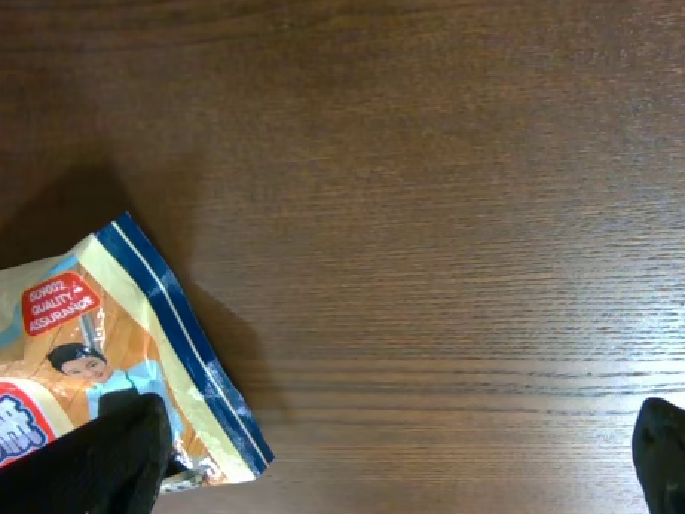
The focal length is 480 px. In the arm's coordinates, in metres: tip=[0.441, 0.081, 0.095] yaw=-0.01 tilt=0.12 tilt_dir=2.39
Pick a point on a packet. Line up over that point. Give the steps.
Packet: at (66, 334)
Going straight down, the gripper lands at: (423, 245)
Gap right in the image ~ -0.136 m
Gap up in the image ~ -0.030 m
Image right, in the arm's axes = (cos(yaw), sin(yaw)) = (cos(-0.01), sin(-0.01)) = (1.000, -0.010)
Image up, in the arm's axes = (-sin(yaw), cos(yaw)) = (0.010, 1.000)
Move = gap right * image right + gap up * image up = -0.136 * (1.000, -0.010) + (-0.030) * (0.010, 1.000) = (-0.136, -0.029) m
New position = tip + move = (0.441, 0.081) + (-0.136, -0.029) = (0.305, 0.052) m
Distance to move = sqrt((-0.136)**2 + (-0.029)**2) = 0.139 m
Lined up before moving (within 0.02 m)? 0.139 >= 0.02, so no
